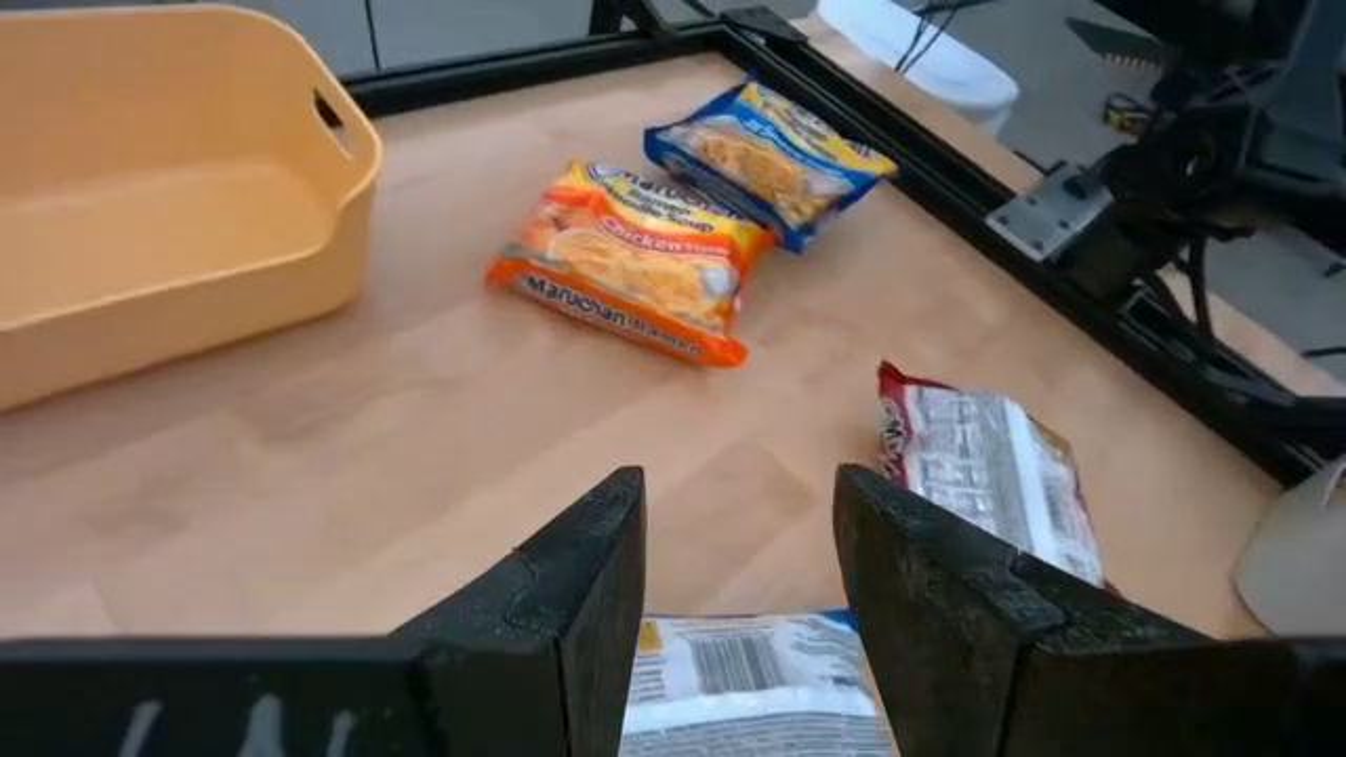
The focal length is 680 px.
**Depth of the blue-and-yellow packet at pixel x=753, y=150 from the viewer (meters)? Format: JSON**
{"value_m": 0.419}

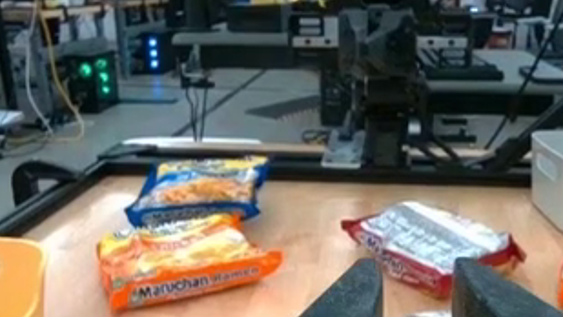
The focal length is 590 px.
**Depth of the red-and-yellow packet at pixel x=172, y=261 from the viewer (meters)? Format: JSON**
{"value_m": 0.472}

